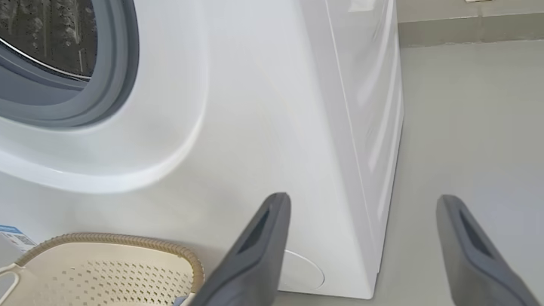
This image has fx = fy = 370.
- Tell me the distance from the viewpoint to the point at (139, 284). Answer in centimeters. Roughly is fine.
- ~56 centimeters
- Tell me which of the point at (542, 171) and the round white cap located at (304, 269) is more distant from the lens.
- the point at (542, 171)
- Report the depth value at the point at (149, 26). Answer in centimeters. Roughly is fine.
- ~30 centimeters
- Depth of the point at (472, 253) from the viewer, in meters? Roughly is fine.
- ~0.07 meters
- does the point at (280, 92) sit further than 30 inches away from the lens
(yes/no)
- no
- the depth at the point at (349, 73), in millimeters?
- ~322 millimeters
